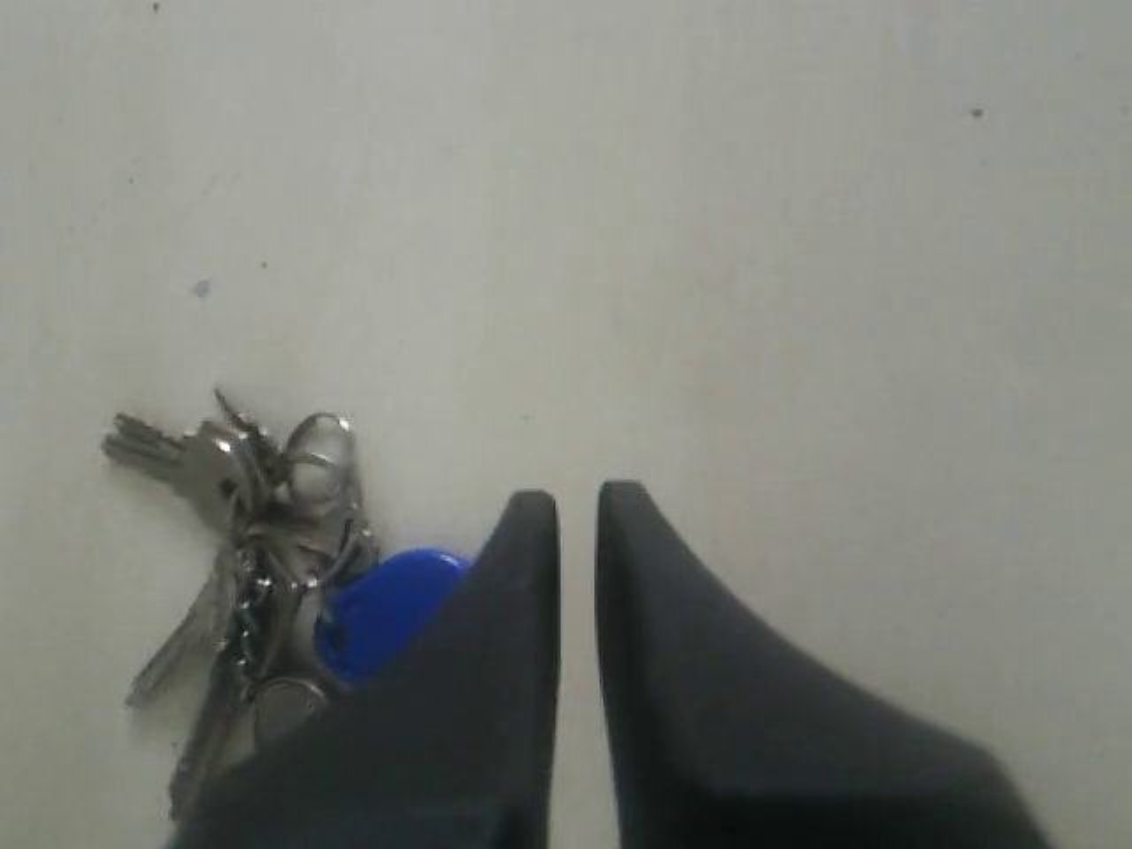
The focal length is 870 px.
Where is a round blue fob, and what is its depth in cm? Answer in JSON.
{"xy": [381, 609], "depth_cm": 17.0}
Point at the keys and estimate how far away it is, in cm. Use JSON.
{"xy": [239, 550], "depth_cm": 18.1}
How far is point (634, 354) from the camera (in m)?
0.159
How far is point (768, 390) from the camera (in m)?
0.149
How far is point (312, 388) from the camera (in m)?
0.186
